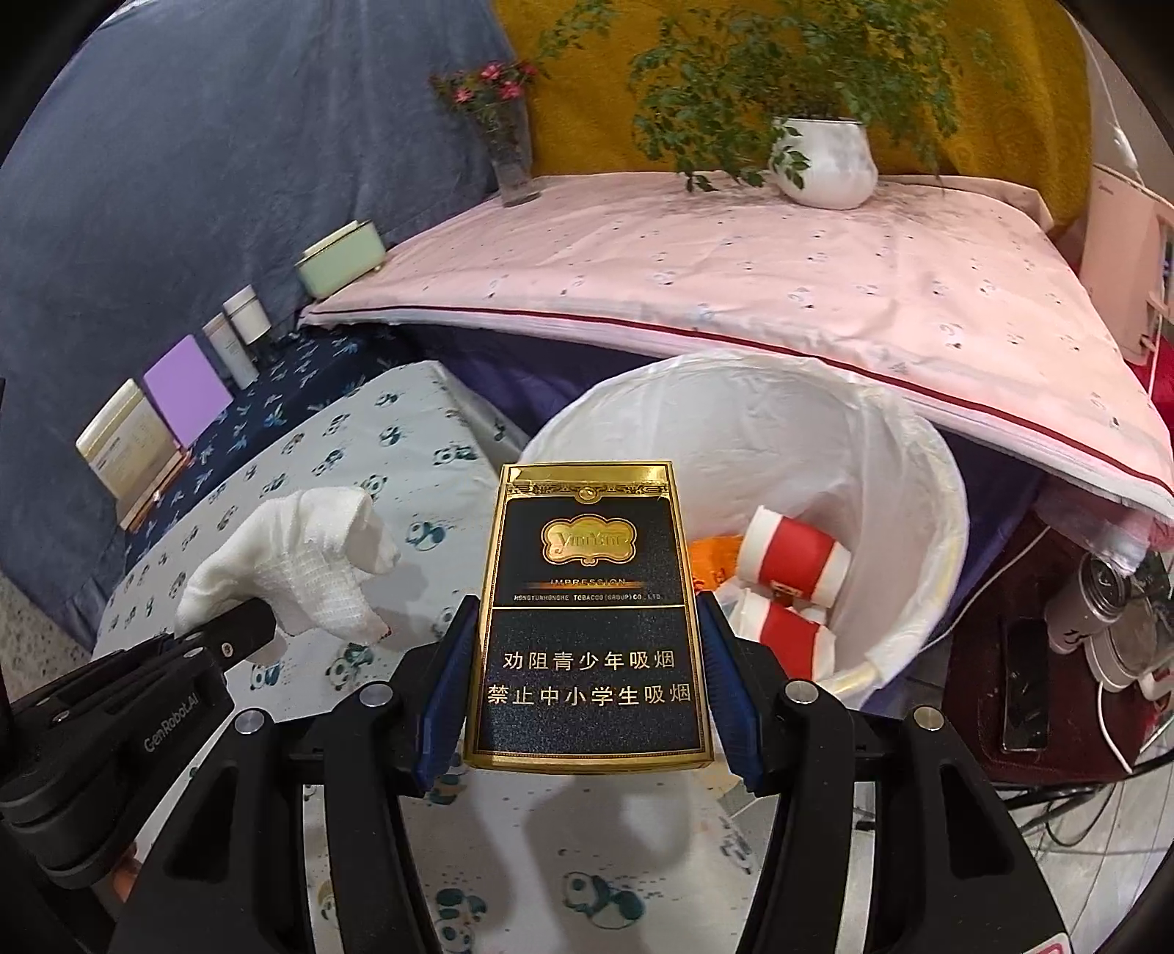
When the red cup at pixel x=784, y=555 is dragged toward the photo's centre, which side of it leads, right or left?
left
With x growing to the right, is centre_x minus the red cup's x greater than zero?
no
